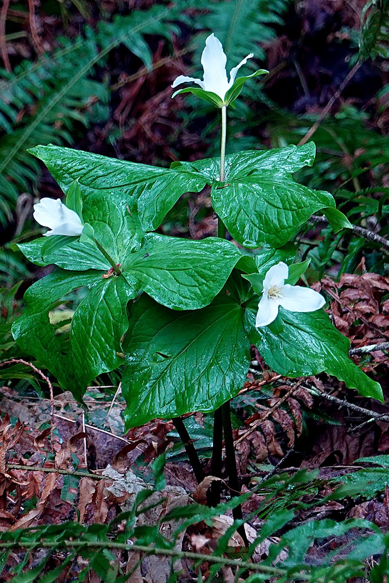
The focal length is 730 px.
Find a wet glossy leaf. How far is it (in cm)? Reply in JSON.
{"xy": [118, 182], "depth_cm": 65.1}
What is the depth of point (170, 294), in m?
0.572
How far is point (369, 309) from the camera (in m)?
0.857
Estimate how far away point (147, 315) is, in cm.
60.5
